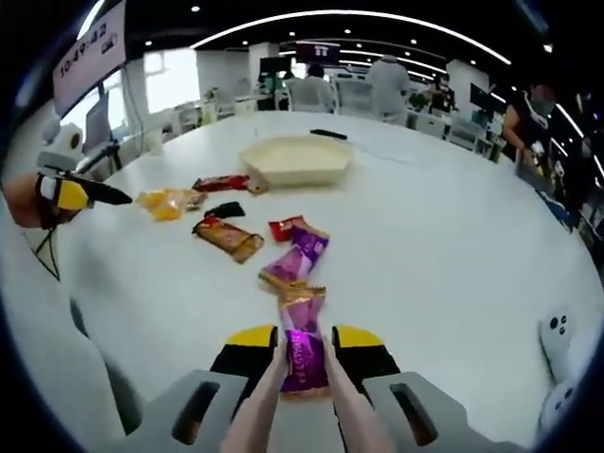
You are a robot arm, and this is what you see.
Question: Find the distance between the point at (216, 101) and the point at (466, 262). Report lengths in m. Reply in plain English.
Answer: Taking depth into account, the point at (216, 101) and the point at (466, 262) are 4.102 meters apart.

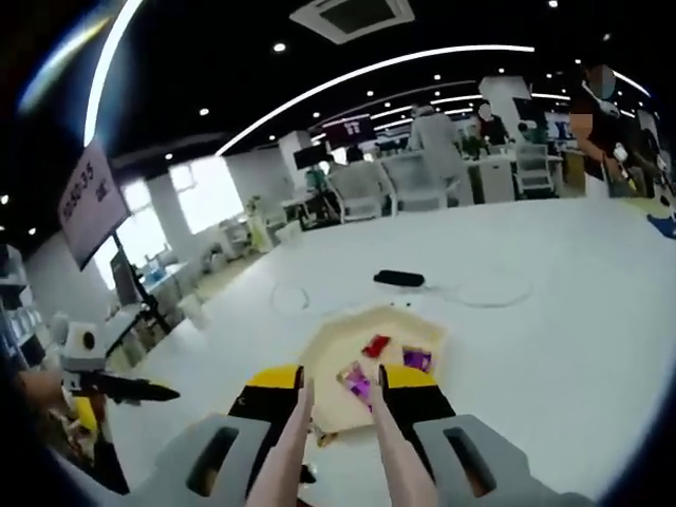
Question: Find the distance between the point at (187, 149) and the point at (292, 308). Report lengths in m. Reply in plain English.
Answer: Taking depth into account, the point at (187, 149) and the point at (292, 308) are 5.294 meters apart.

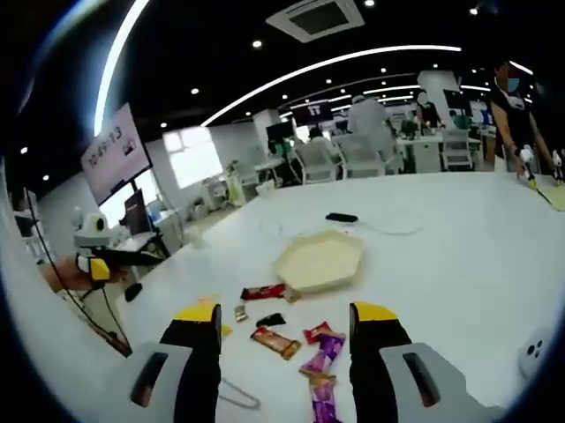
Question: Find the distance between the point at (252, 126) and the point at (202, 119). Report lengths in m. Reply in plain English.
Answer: Taking depth into account, the point at (252, 126) and the point at (202, 119) are 2.022 meters apart.

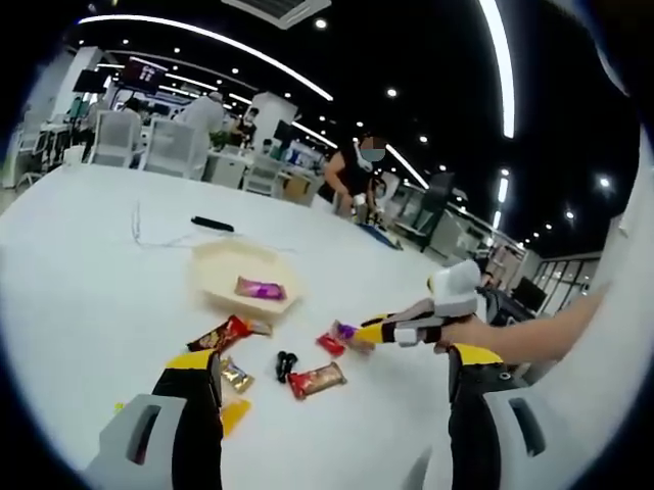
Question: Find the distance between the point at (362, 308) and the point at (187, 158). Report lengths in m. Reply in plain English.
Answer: Taking depth into account, the point at (362, 308) and the point at (187, 158) are 1.653 meters apart.

